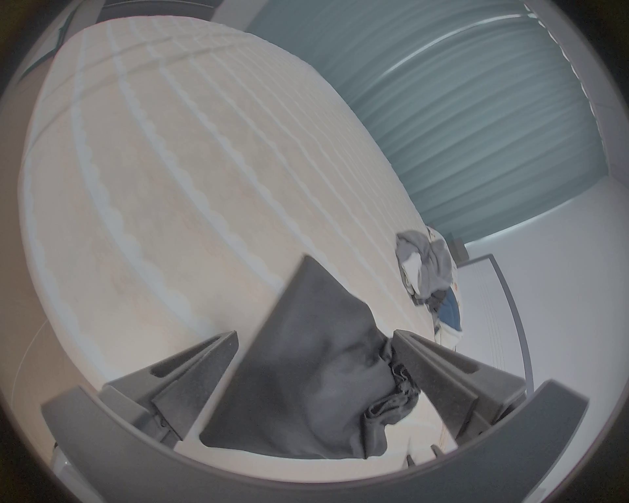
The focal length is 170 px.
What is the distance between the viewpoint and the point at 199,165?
0.15m

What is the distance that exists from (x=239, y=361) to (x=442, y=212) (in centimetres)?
182.5

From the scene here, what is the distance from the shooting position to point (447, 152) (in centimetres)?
102.9

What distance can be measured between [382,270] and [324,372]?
10.11 inches

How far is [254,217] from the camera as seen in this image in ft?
0.59

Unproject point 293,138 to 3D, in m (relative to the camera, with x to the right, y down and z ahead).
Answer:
(-0.038, -0.216, 0.287)

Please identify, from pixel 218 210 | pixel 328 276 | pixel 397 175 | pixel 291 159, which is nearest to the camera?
pixel 218 210

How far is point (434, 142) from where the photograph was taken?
41.15 inches

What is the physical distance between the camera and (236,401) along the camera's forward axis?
99mm

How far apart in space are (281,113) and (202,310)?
0.38 m

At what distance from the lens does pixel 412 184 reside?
1.33m

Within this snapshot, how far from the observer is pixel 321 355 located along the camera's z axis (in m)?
0.16

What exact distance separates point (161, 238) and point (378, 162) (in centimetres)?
89.7

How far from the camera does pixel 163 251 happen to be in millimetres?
108

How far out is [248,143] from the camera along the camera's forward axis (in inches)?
8.10

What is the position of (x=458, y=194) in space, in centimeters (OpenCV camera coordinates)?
(127.8, -50.8, 117.0)

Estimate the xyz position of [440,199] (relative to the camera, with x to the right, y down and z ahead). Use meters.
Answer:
(1.151, -0.475, 1.284)

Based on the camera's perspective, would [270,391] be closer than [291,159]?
Yes

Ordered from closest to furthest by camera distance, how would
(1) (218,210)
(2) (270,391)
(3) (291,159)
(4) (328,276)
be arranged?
(2) (270,391) → (1) (218,210) → (4) (328,276) → (3) (291,159)

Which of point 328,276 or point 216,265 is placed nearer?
point 216,265

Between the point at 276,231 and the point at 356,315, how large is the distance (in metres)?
0.15

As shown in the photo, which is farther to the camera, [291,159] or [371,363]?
[291,159]

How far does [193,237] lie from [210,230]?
17mm
